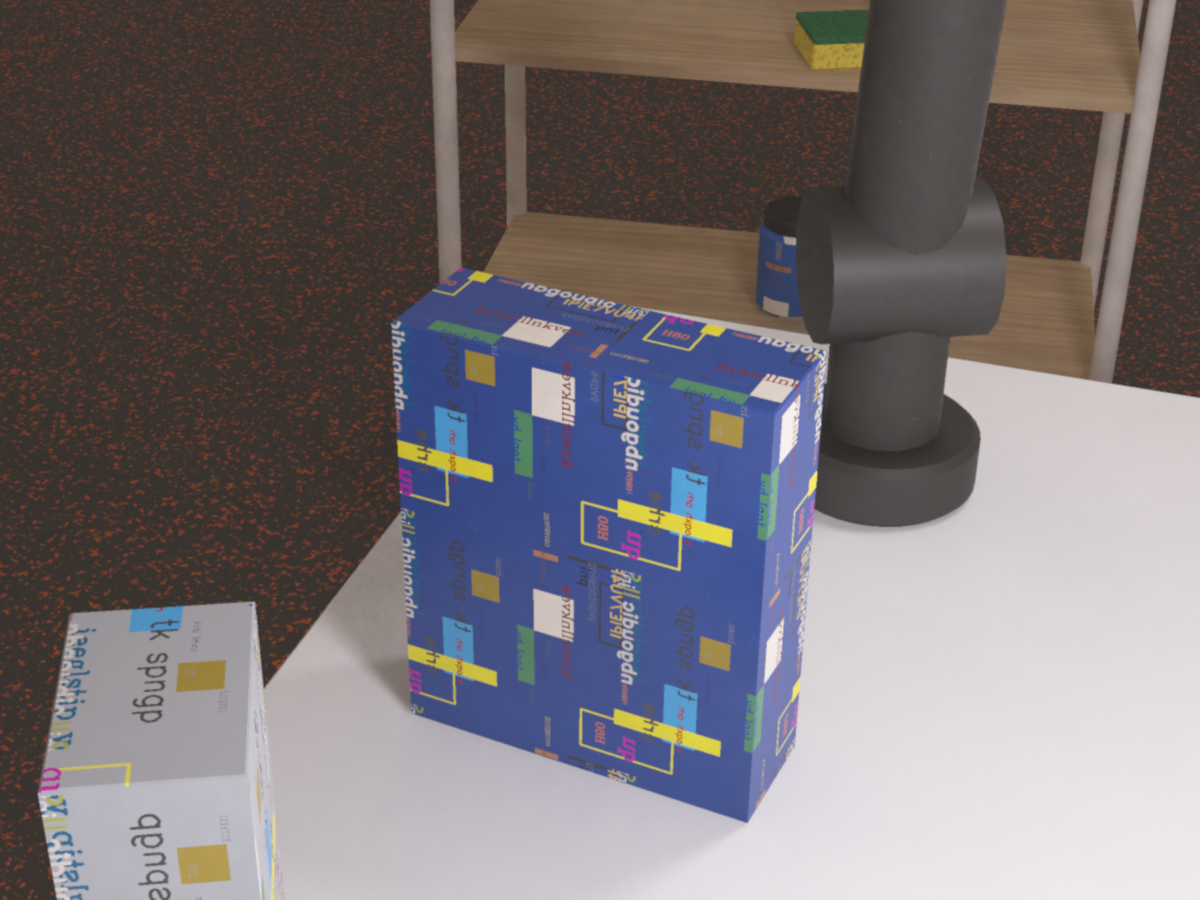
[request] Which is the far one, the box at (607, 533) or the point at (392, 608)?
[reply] The point at (392, 608)
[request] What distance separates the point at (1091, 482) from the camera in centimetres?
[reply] Roughly 104.7 cm
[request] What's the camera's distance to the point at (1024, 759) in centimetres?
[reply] Roughly 85.2 cm
